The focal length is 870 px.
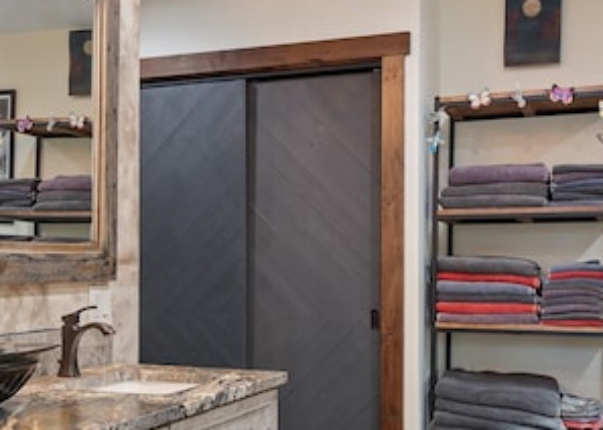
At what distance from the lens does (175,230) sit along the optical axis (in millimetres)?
4076

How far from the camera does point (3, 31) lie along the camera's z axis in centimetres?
232

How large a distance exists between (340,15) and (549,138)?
3.48ft

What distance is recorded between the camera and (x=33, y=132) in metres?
2.46

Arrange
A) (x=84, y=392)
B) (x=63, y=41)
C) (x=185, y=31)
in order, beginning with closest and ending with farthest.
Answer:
(x=84, y=392) → (x=63, y=41) → (x=185, y=31)

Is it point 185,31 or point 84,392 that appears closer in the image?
point 84,392

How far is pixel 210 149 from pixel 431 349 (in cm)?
135

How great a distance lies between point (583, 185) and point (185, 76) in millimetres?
1822

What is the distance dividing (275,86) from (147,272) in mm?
1063

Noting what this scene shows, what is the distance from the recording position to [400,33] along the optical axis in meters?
3.70

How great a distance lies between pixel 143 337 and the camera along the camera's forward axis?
4.12 m

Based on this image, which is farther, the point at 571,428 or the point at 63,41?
the point at 571,428

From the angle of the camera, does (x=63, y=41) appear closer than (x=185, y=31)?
Yes

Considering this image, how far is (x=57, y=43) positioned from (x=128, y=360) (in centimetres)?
106

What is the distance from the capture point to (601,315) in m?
3.44

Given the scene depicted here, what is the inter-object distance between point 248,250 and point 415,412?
104 centimetres

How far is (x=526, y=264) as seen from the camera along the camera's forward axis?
140 inches

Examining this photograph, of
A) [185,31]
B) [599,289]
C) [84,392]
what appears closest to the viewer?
[84,392]

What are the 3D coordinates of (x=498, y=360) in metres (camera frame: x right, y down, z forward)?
(0.87, 0.65, 3.88)

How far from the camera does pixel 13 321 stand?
2.38m

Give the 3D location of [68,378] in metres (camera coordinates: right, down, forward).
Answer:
(-0.66, 0.46, 2.42)

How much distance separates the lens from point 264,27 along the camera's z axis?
12.9 ft

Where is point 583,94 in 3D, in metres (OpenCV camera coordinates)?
(1.12, -0.48, 3.57)
